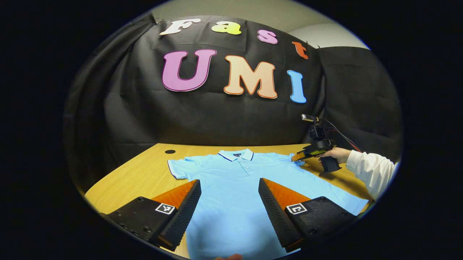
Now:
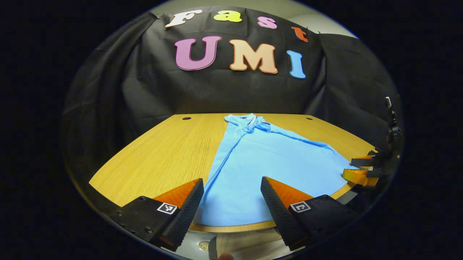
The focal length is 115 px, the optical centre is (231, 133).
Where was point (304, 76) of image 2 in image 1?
[304, 100]
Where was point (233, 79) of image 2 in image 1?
[227, 105]
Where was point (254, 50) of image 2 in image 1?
[253, 70]
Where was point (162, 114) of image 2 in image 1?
[145, 141]
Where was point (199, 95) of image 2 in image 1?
[186, 123]
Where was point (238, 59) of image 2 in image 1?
[233, 80]
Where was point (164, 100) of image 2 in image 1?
[146, 125]
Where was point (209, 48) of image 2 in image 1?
[202, 64]
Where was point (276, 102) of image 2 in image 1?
[275, 132]
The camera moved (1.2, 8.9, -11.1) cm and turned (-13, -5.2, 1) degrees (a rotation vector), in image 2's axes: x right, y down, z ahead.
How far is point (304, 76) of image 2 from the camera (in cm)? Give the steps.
In image 1: (304, 100)
Lens distortion: too large to triangulate
Estimated depth ≈ 68.1 cm
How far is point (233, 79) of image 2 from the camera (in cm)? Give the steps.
In image 1: (227, 105)
Lens distortion: too large to triangulate
Estimated depth ≈ 68.0 cm
